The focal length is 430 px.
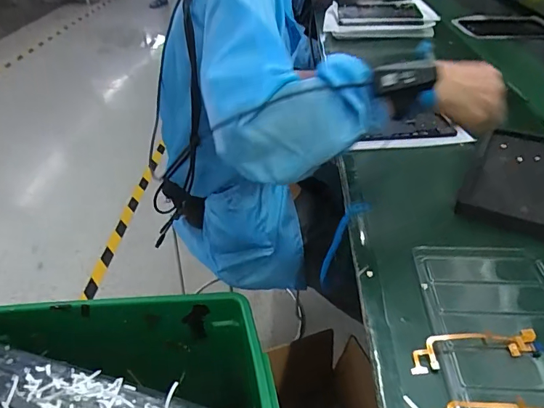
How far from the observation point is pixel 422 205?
2.545ft

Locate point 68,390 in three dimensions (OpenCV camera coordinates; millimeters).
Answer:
(-274, 251, 574)

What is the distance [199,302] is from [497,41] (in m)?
1.250

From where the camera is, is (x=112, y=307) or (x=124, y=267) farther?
(x=124, y=267)

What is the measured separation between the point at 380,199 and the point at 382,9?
123.8 cm

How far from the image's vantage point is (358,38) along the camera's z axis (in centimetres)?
134.3

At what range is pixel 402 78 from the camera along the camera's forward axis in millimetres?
491

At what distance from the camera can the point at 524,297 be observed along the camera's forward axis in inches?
18.23

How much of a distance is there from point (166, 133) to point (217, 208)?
0.252 metres

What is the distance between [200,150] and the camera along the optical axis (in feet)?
2.341

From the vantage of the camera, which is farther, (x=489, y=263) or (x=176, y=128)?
(x=176, y=128)

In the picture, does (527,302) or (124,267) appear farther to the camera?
(124,267)

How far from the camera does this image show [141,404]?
55.4cm

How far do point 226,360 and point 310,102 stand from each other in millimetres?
460

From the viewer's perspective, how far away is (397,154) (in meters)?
0.739

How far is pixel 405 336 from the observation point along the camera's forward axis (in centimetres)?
42.2

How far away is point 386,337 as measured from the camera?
1.398ft

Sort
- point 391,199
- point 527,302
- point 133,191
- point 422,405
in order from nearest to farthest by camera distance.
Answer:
point 422,405 → point 527,302 → point 391,199 → point 133,191

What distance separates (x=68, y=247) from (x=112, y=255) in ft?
0.739

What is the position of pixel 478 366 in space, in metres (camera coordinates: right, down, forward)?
(0.192, 0.151, 0.397)

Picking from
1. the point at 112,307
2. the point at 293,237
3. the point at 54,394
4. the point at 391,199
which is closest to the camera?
the point at 54,394

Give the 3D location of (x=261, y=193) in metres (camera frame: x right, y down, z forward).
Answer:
(-0.022, -0.021, 0.844)

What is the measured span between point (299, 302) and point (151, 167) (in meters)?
1.101
